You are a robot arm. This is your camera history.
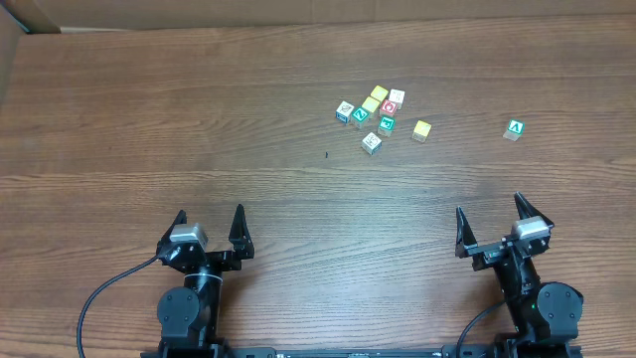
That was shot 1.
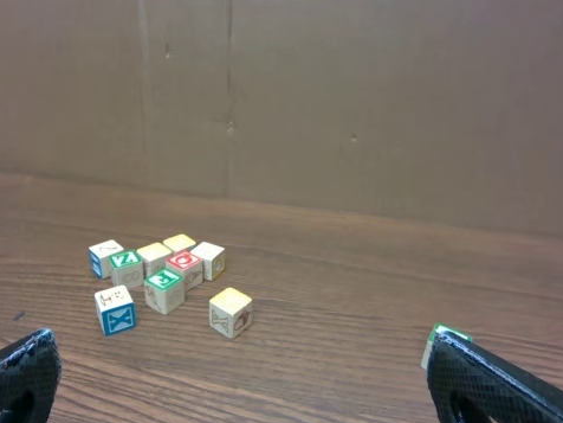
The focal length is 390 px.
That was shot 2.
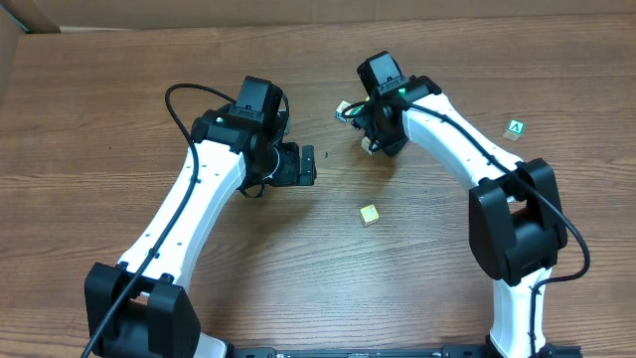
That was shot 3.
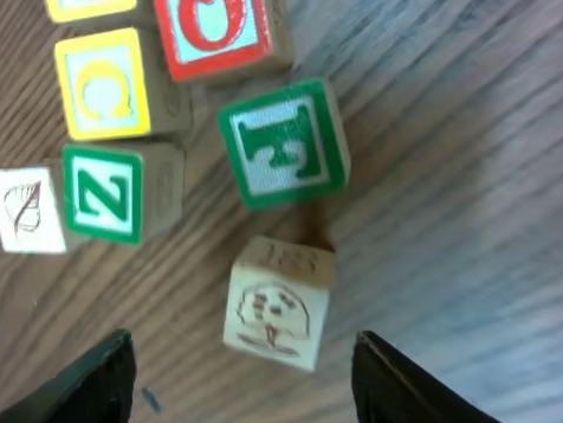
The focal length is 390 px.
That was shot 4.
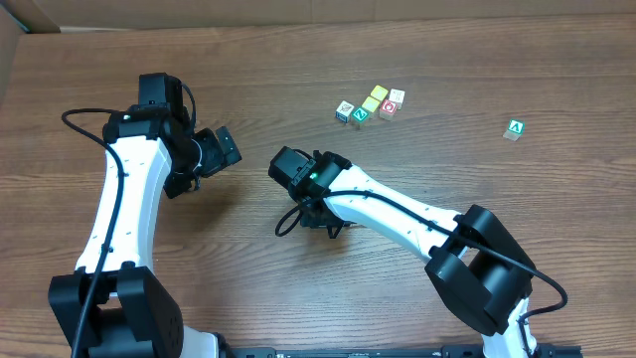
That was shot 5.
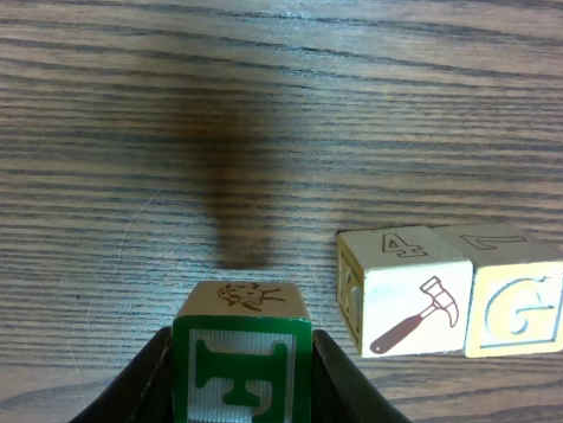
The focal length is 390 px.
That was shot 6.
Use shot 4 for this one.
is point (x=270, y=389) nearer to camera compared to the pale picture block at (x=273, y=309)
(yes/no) no
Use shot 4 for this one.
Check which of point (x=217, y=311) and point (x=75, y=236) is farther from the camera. point (x=217, y=311)
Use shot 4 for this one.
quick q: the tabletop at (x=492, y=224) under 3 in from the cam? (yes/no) no
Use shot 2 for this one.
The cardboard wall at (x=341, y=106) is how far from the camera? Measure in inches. 22 in
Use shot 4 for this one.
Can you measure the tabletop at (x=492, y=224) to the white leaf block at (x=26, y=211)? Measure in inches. 6 in
